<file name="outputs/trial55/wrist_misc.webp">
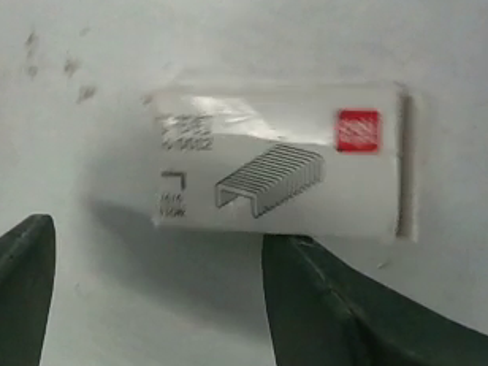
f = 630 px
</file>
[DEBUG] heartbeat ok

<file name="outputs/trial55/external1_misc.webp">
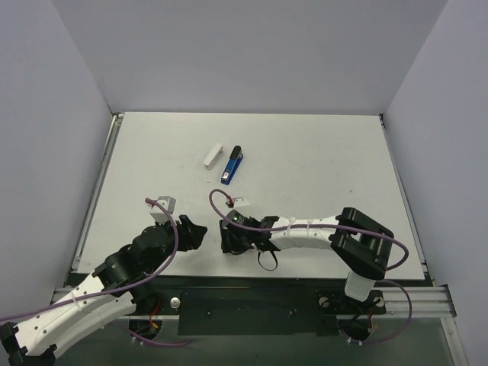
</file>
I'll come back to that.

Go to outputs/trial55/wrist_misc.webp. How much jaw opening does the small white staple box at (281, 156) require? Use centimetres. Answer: 3.2 cm.
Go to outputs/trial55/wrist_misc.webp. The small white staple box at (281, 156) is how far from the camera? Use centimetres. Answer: 12.7 cm.
